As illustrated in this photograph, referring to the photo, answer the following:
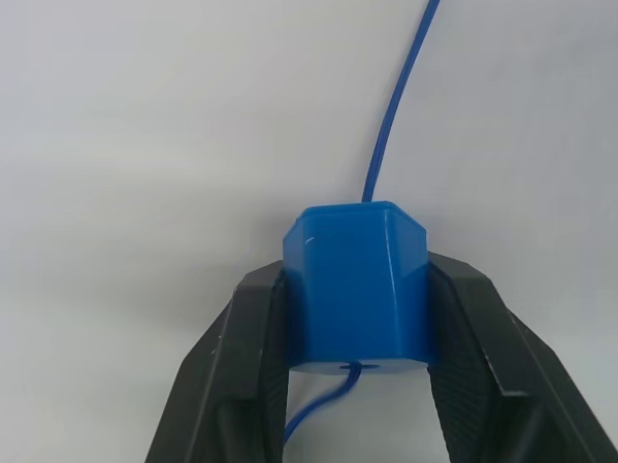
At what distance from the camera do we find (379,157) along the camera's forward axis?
103 mm

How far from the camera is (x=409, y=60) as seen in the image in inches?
4.11

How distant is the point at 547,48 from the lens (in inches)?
4.01

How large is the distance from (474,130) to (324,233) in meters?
0.052

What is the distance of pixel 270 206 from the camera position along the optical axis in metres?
0.106

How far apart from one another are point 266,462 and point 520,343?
0.147 ft

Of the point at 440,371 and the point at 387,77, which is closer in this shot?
the point at 440,371

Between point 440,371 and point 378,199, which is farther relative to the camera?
point 378,199

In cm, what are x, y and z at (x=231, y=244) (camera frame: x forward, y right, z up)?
(10.6, -2.0, -0.3)

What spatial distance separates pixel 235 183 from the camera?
0.108 meters

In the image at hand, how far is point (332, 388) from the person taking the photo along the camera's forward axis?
0.295 ft

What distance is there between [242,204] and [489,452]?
76 millimetres

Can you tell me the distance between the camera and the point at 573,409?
5.7 centimetres

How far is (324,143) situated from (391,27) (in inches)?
1.41

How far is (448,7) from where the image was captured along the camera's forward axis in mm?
105

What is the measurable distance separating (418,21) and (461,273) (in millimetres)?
70

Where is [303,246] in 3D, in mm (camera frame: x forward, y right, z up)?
(80, -1, -3)

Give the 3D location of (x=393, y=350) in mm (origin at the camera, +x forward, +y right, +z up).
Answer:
(71, 15, -21)

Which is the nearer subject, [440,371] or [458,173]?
[440,371]

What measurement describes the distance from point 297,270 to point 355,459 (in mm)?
43

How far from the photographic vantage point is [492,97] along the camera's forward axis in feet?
0.335
